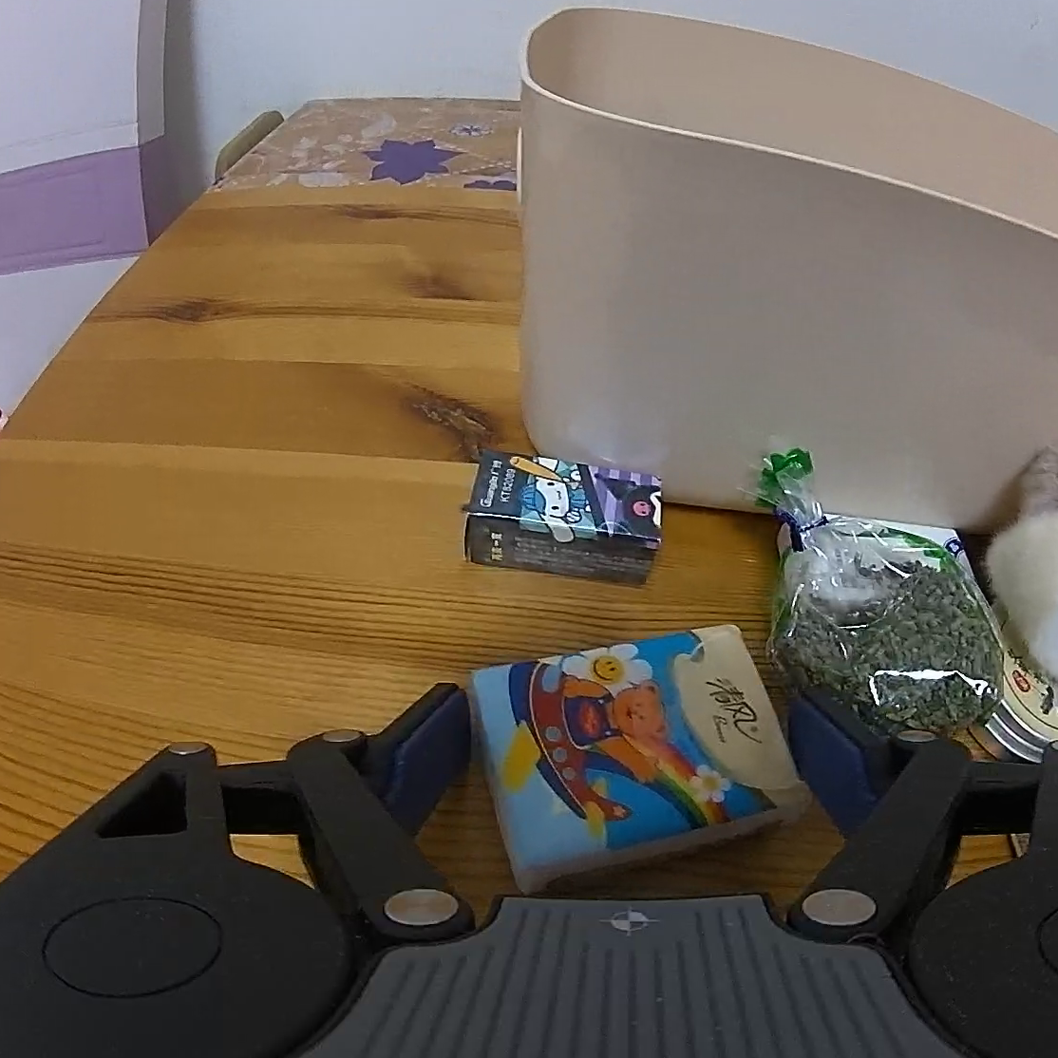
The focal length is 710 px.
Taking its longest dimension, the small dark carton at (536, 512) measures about fifty millimetres.
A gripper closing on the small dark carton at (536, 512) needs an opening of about thirty millimetres.
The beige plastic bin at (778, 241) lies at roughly one hundred thirty-six millimetres from the camera.
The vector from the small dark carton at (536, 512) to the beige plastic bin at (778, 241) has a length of eighty-nine millimetres.
